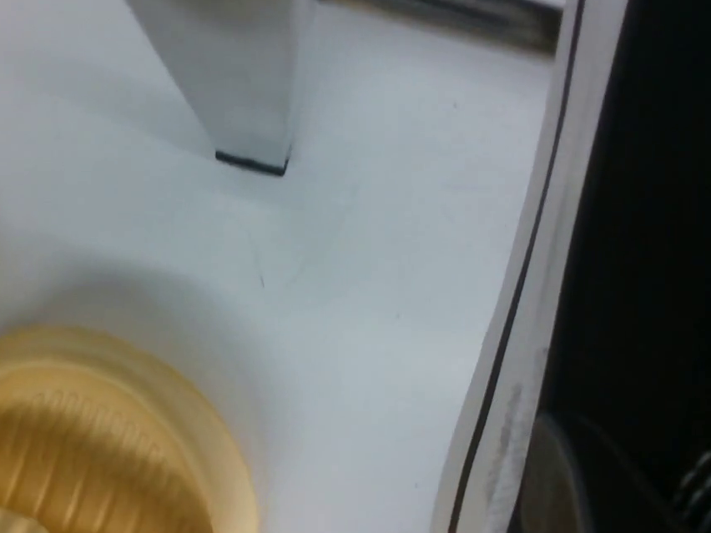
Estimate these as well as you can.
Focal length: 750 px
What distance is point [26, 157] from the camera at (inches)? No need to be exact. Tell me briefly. In this image, the depth of point [26, 157] is roughly 9 in.
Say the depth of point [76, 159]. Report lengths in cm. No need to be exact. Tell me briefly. The camera is separated from point [76, 159] by 23 cm.
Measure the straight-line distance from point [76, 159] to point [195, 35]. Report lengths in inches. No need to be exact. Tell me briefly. distance from point [76, 159] to point [195, 35] is roughly 5 in
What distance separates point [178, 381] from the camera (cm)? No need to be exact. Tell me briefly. The depth of point [178, 381] is 21 cm.
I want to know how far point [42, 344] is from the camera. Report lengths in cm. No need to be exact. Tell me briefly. Point [42, 344] has a depth from the camera of 20 cm.
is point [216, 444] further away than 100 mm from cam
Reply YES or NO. YES
